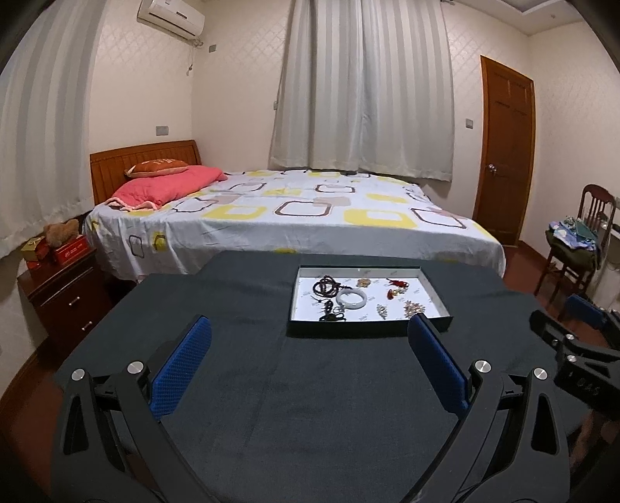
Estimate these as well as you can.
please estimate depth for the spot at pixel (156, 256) 0.874 meters
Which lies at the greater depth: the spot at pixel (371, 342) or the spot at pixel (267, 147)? The spot at pixel (267, 147)
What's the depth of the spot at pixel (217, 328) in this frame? 0.427 meters
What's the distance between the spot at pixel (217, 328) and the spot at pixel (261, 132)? 2.037 meters
